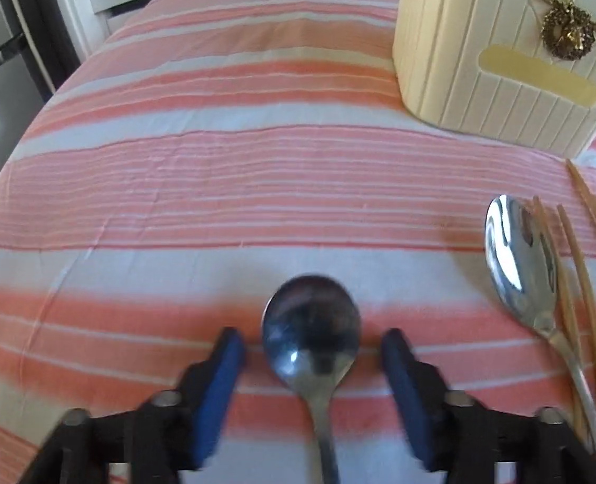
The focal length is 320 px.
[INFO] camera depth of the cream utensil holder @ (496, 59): 13.5 cm.
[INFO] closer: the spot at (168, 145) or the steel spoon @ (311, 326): The steel spoon @ (311, 326).
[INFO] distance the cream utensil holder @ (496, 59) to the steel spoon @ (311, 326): 17.1 cm.
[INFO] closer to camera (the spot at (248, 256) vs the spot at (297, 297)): The spot at (297, 297).
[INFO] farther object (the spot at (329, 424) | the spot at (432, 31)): The spot at (432, 31).
